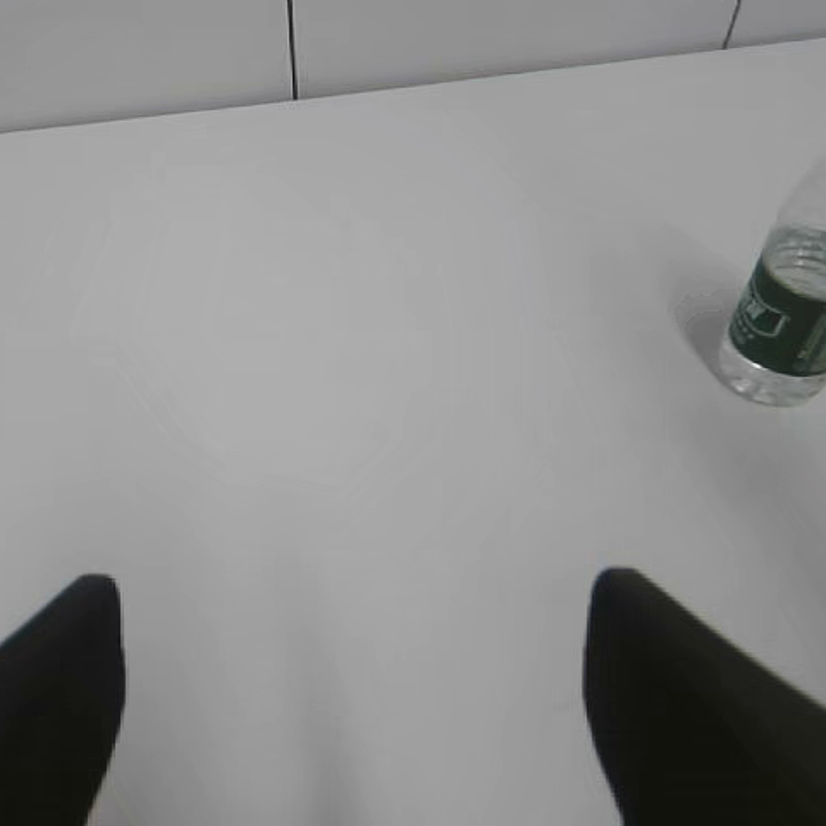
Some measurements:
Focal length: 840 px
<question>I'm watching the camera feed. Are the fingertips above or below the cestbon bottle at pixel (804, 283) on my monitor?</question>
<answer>Below</answer>
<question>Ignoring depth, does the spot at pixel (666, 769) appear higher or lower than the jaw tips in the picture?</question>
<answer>Lower</answer>
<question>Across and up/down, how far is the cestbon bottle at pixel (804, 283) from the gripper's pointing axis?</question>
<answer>22.7 centimetres to the right and 2.9 centimetres down</answer>
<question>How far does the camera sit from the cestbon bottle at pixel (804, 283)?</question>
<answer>Approximately 42.2 centimetres</answer>
